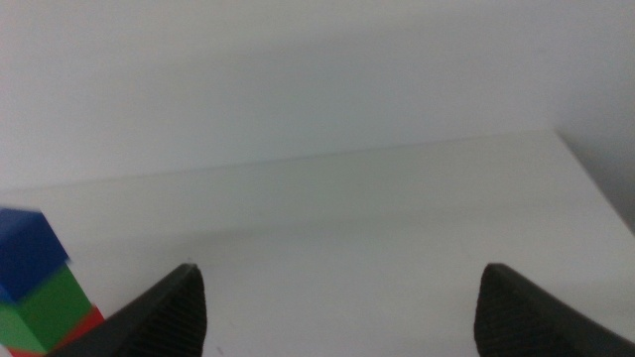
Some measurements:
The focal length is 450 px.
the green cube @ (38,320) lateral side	left
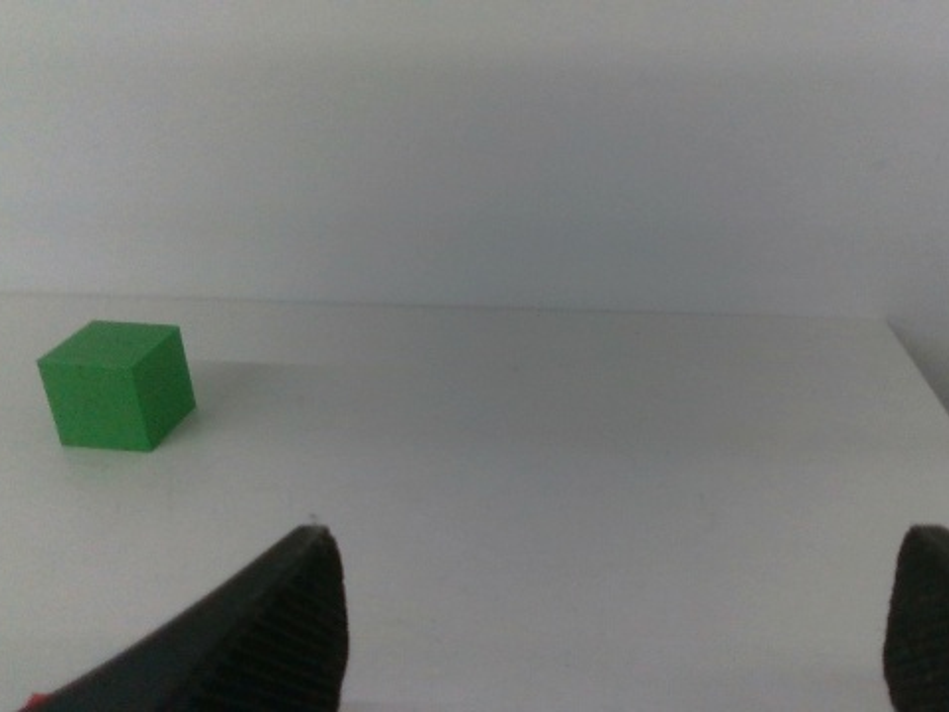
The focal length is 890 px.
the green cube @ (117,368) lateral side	left
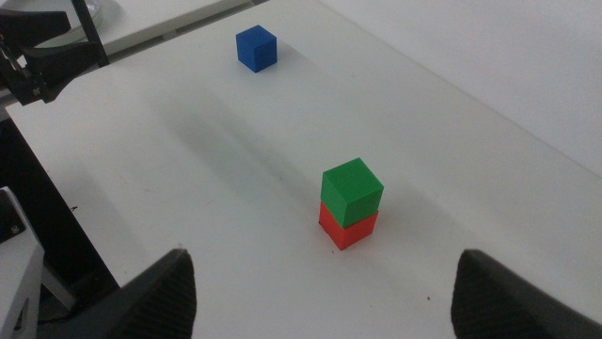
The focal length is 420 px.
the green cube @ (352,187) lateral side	right
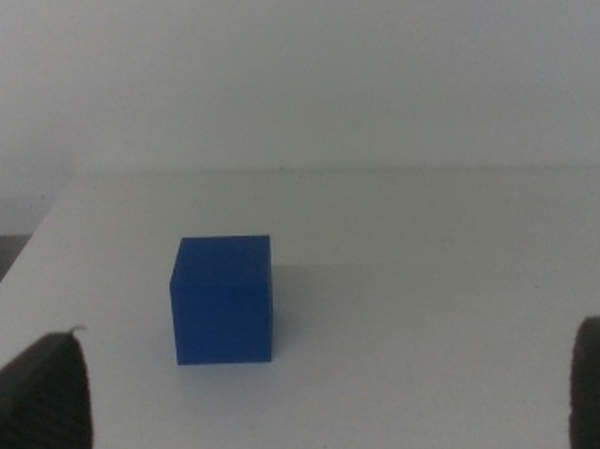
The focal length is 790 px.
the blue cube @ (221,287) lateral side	left
